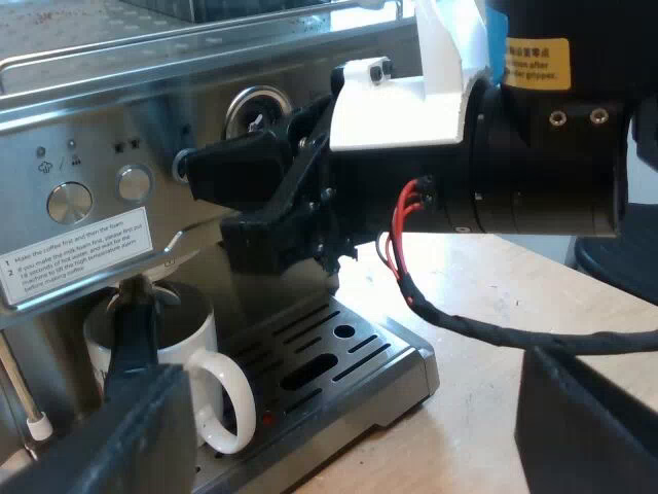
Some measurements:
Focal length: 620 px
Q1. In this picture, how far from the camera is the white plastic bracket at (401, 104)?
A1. Around 8.9 inches.

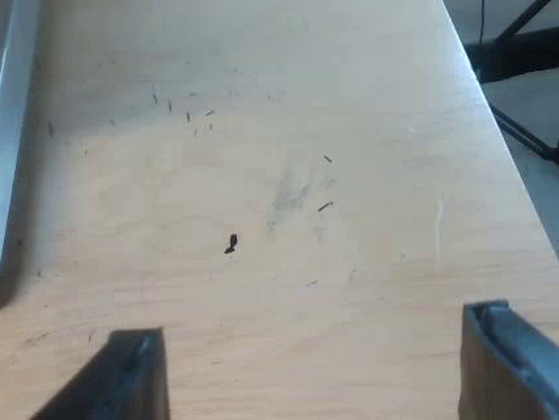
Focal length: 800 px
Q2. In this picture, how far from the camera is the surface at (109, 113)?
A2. Around 20.7 inches.

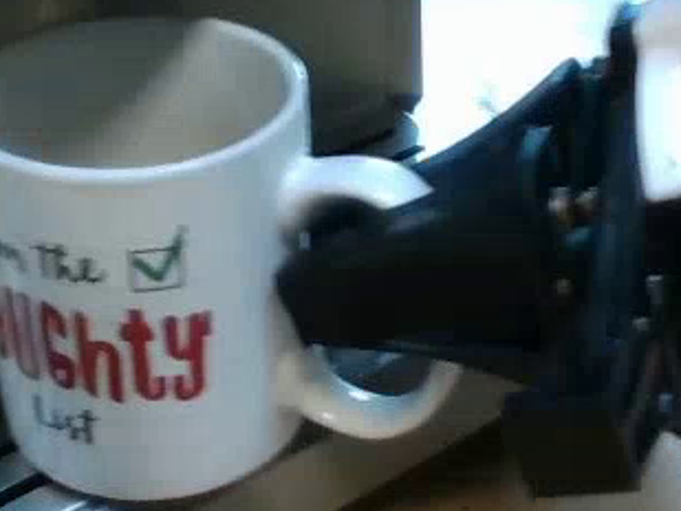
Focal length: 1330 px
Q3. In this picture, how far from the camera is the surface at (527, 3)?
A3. Around 28.4 inches.

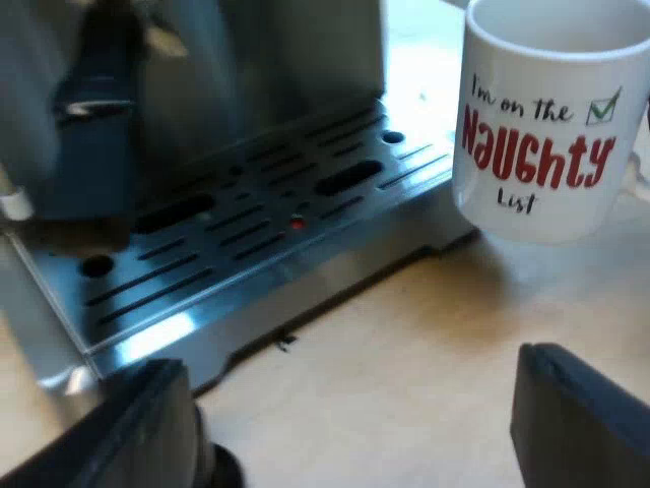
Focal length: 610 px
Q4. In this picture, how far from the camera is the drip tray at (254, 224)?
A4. Around 14.4 inches.

